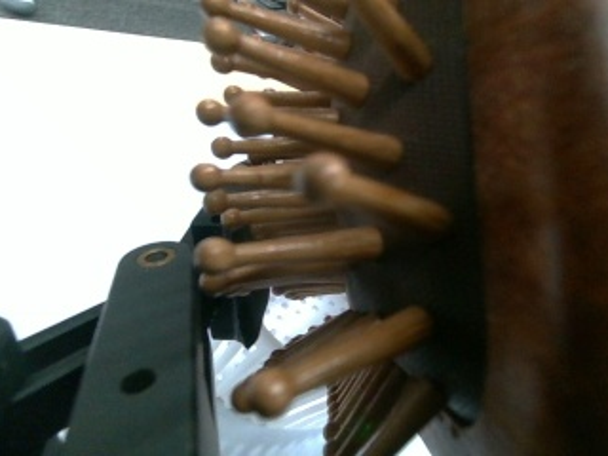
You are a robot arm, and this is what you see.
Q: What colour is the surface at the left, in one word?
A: White
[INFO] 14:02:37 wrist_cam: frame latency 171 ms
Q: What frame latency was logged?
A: 171 ms
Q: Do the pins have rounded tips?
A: Yes, they have rounded tips.
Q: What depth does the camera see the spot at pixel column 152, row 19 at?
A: That's 1430 mm.
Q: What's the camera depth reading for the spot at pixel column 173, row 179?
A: Roughly 243 mm from the viewpoint.
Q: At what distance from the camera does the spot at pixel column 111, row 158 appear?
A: 234 mm.
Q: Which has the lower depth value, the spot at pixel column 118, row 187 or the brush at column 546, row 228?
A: The brush at column 546, row 228, I think.
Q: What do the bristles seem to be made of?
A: They look like brown wood or wood-coloured plastic.
